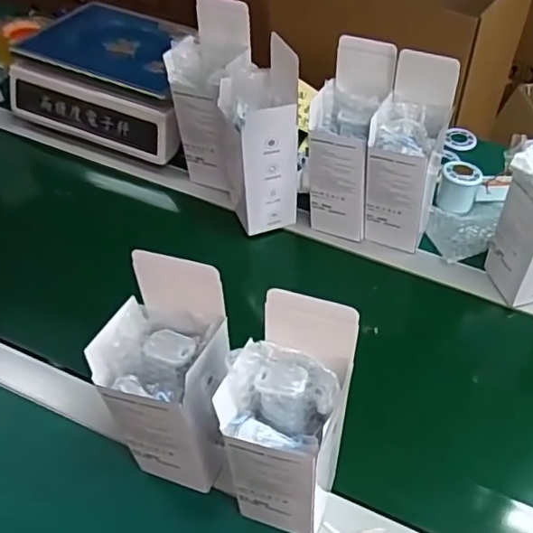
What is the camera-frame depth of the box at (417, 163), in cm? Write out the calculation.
Edges: (425, 52), (381, 244)
Physical size across the line of sight: about 24.3 cm
Apparent size = sqrt((425 - 381)^2 + (244 - 52)^2) = 197 px
Focal length: about 580 px
Depth = focal length * physical size / apparent size = 580 * 24.3 / 197 = 71.5 cm
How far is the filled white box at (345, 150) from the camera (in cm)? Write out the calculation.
Edges: (362, 37), (323, 232)
Physical size across the line of sight: about 25.0 cm
Apparent size = sqrt((362 - 323)^2 + (232 - 37)^2) = 199 px
Depth = focal length * physical size / apparent size = 580 * 25.0 / 199 = 72.9 cm
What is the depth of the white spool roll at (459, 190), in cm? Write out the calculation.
Edges: (466, 162), (449, 212)
Physical size across the line of sight: about 7.6 cm
Apparent size = sqrt((466 - 449)^2 + (212 - 162)^2) = 53 px
Depth = focal length * physical size / apparent size = 580 * 7.6 / 53 = 83.2 cm
